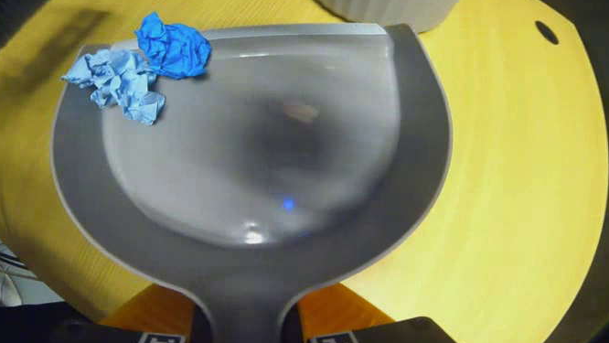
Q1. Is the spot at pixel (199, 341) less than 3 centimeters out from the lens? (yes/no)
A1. no

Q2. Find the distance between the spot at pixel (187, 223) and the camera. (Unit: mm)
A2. That's 151 millimeters.

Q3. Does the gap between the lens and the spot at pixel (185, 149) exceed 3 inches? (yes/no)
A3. yes

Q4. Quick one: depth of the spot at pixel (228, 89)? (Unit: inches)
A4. Around 7.0 inches.

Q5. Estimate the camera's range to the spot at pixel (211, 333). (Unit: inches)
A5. 3.2 inches.

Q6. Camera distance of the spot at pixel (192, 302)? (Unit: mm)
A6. The depth is 98 millimeters.

